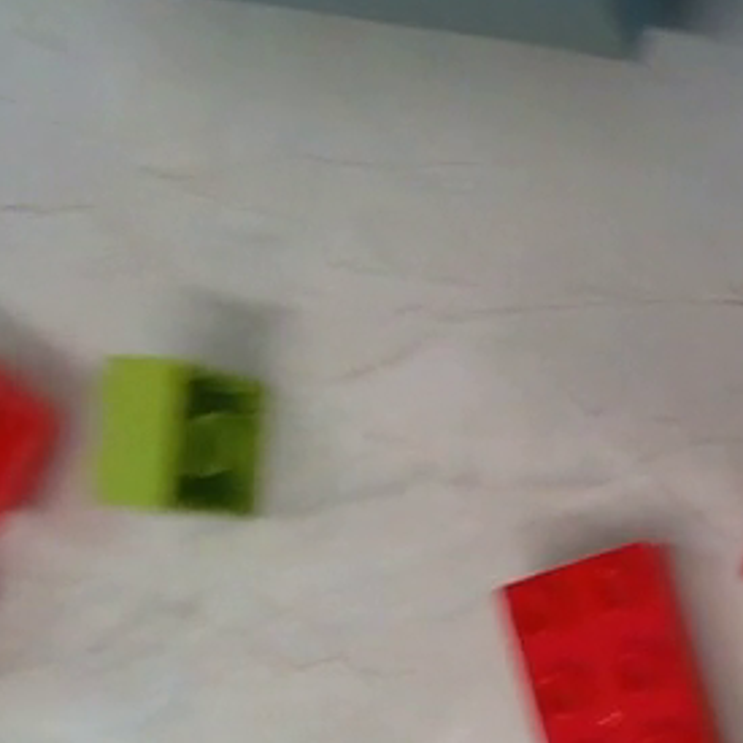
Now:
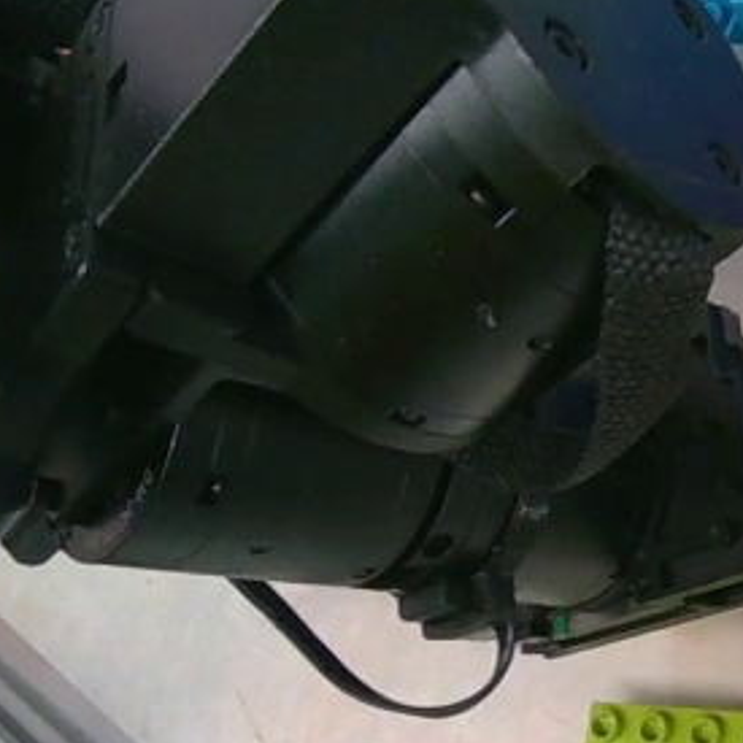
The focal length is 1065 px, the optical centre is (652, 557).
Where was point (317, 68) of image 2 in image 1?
moved
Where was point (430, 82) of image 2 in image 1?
moved
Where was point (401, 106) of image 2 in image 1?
moved
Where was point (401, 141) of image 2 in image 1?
out of view
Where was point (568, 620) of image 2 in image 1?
out of view
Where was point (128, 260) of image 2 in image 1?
out of view
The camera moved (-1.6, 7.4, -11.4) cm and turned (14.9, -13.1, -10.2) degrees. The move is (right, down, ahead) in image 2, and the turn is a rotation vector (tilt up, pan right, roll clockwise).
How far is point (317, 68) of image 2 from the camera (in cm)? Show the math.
Match in image 1: it moved, so can't triangulate
Depth ≈ 10.8 cm
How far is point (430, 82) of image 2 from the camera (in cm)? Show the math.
Match in image 1: it moved, so can't triangulate
Depth ≈ 11.1 cm
